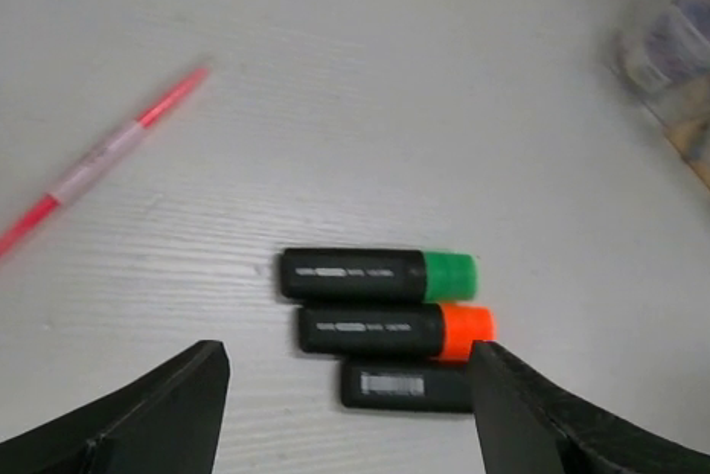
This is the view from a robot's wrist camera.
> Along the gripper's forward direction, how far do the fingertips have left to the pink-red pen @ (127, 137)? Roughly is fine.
13 cm
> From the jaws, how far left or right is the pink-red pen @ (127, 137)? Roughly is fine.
10 cm to the left
